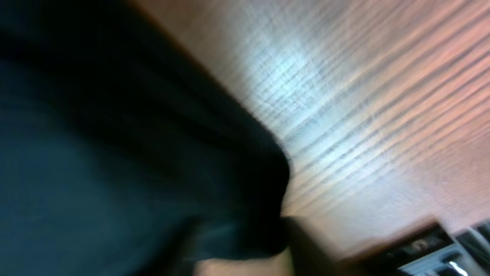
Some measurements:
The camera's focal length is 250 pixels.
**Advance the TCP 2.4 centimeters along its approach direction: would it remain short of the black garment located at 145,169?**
No

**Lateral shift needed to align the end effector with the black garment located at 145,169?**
Left: 3.8 centimeters

